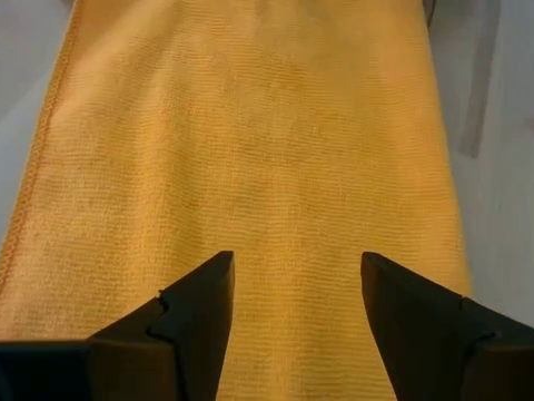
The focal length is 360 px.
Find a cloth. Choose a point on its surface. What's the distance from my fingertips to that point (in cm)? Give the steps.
Where the fingertips would meet: pixel (299, 267), depth ≈ 11.0 cm
Cloth: pixel (238, 135), depth ≈ 16.8 cm
Ahead = object depth - fingertip depth = 16.8 - 11.0 = 5.8 cm
Right of the fingertips ≈ -2.3 cm
Down from the fingertips ≈ -5.1 cm
Distance = √(ahead² + right² + down²) = √(5.8² + (-2.3)² + (-5.1)²) = 8.1 cm
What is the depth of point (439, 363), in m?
0.066
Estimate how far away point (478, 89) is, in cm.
20.7
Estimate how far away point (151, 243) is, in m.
0.143
